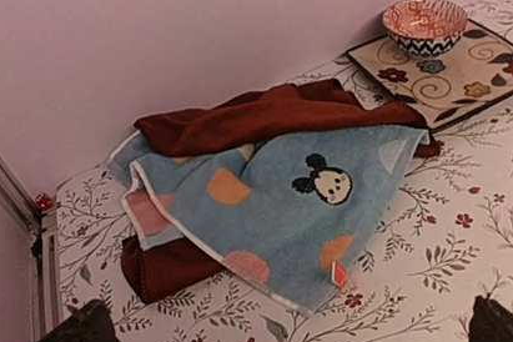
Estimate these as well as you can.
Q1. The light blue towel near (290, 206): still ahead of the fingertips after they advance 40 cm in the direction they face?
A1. no

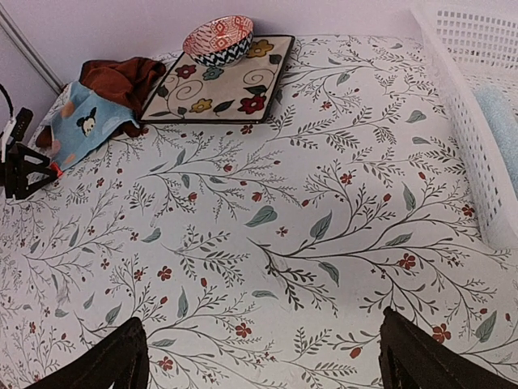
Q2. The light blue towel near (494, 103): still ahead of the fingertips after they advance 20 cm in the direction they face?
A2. no

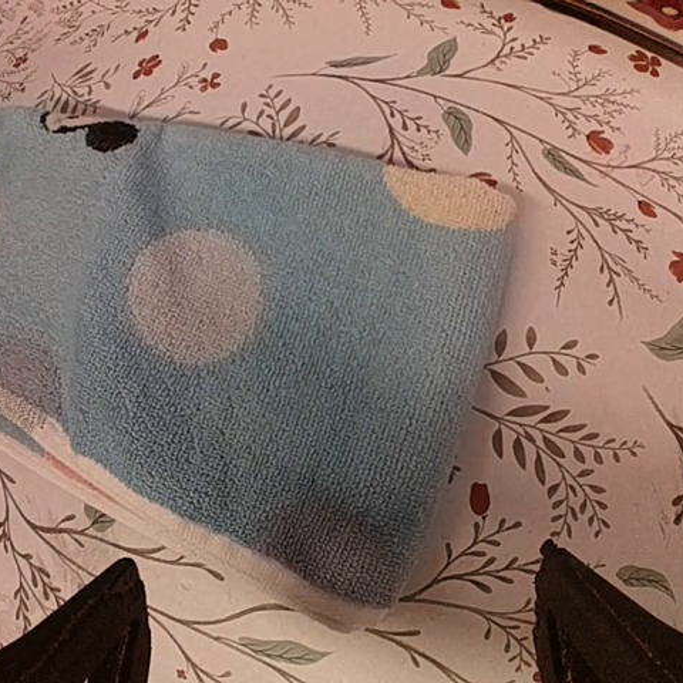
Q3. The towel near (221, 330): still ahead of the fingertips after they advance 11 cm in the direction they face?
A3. no

